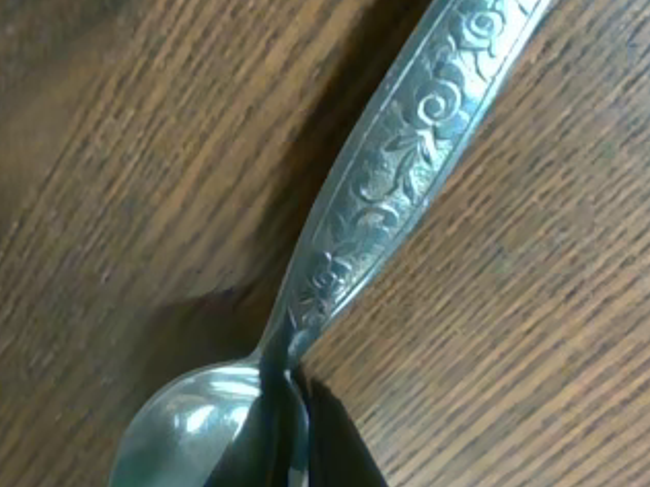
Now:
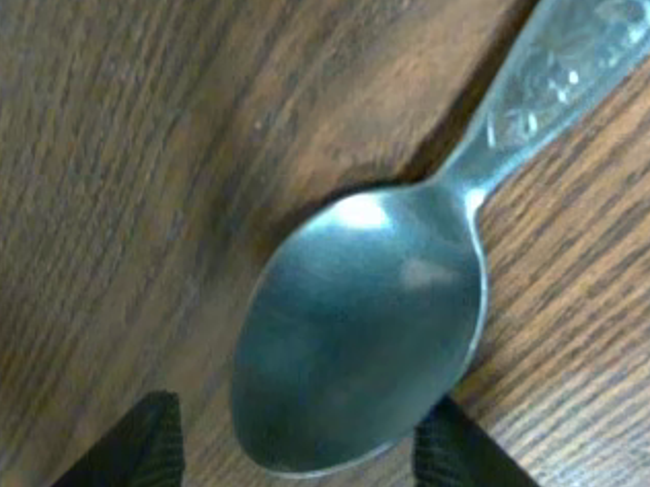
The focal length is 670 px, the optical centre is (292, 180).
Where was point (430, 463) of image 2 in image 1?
on the gripper
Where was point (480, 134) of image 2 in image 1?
moved
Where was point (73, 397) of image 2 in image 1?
out of view
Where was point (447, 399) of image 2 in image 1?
on the gripper
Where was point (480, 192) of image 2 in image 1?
moved
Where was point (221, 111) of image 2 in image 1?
out of view
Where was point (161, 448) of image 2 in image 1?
on the gripper
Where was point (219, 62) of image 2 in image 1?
out of view
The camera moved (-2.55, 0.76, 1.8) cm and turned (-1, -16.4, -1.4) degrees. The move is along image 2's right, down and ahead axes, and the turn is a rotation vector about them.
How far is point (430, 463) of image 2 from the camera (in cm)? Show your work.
Same point in image 1: it moves with the camera, so can't triangulate
Depth ≈ 8.4 cm
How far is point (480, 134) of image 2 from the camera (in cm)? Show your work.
Same point in image 1: it moved, so can't triangulate
Depth ≈ 7.5 cm
